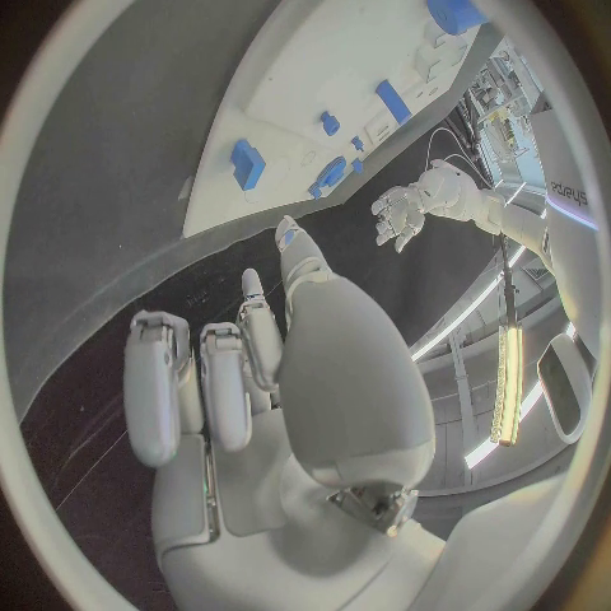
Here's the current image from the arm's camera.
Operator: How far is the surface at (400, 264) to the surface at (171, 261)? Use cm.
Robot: ~129.4 cm
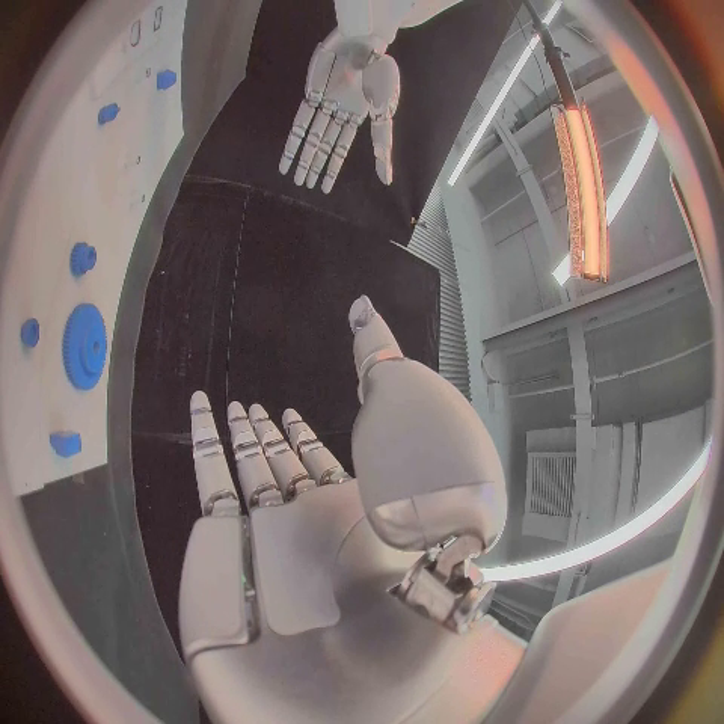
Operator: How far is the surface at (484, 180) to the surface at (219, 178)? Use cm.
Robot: ~307.7 cm
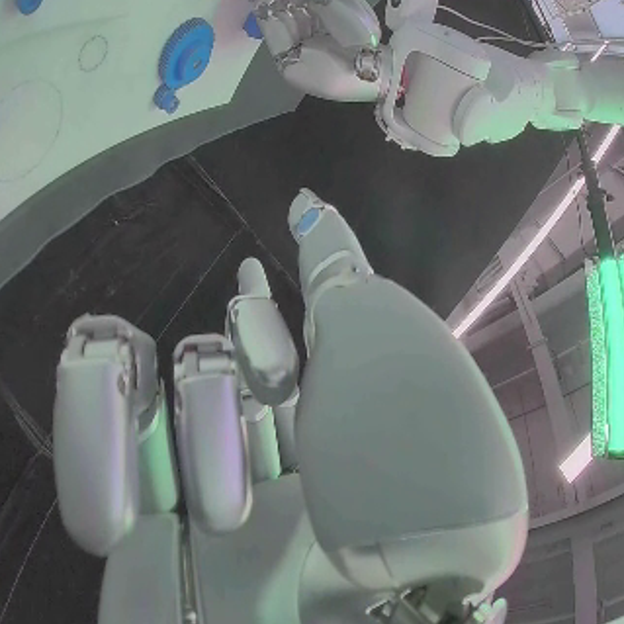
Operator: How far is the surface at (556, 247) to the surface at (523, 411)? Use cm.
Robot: ~174.9 cm
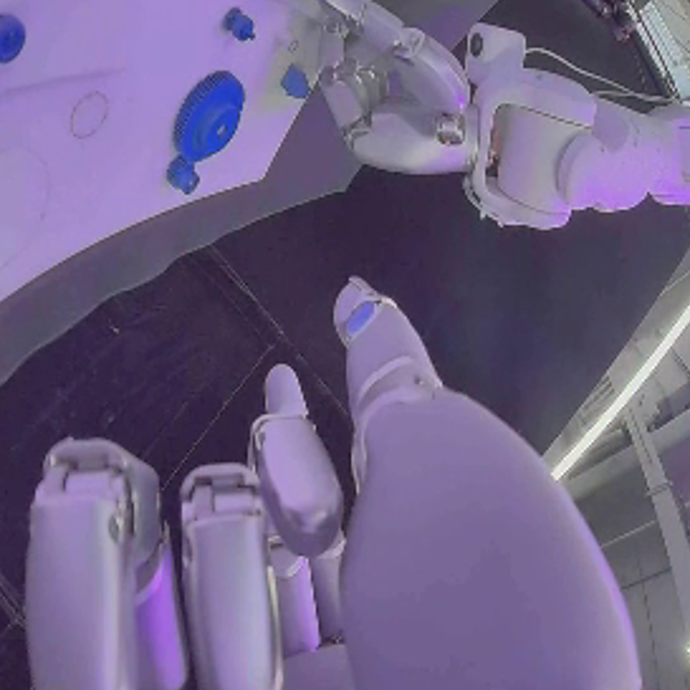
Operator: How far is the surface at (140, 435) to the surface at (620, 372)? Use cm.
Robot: ~346.8 cm
